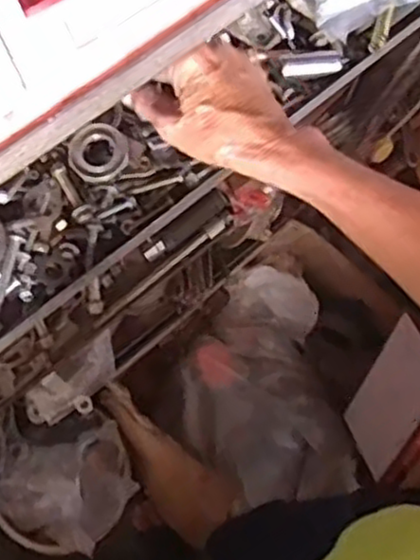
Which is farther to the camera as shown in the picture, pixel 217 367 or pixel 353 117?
pixel 217 367

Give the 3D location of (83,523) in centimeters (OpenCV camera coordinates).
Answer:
(-16.5, 30.3, 95.7)

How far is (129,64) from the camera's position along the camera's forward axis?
0.278m

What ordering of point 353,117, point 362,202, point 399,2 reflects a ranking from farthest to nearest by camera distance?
1. point 353,117
2. point 399,2
3. point 362,202

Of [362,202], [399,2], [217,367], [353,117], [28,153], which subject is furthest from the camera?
[217,367]

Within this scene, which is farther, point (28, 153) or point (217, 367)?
point (217, 367)

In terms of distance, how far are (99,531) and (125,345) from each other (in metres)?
0.233

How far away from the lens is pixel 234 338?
1.159 meters

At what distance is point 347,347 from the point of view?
1.274 metres

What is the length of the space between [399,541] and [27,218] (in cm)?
31.2

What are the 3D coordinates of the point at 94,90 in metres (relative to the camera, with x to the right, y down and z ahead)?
(-0.046, -0.076, 0.272)

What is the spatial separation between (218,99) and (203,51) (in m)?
0.035

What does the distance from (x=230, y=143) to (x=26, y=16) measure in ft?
0.685

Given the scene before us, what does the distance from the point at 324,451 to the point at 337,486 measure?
50mm

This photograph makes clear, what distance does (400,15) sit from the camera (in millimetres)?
626

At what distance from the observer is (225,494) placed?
1.086 m

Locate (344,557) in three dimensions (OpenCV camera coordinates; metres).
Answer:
(0.072, 0.151, 0.443)

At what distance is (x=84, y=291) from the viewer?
0.772 metres

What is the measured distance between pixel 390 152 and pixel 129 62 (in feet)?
2.530

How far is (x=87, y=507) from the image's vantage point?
37.93 inches

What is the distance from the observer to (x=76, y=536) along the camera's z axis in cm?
96.0

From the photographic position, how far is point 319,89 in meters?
0.602
